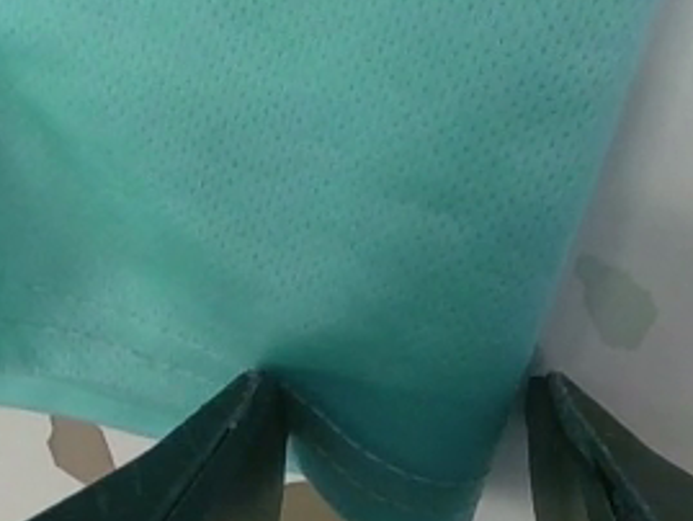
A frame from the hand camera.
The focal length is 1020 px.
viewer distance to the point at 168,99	132 mm
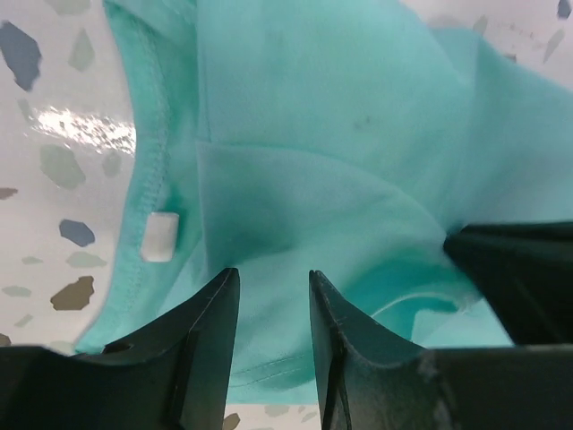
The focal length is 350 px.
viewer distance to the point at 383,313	194 mm
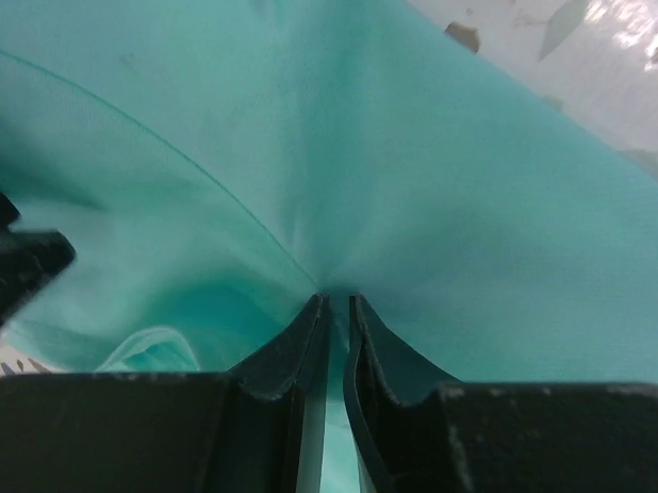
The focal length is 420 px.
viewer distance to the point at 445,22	108 mm
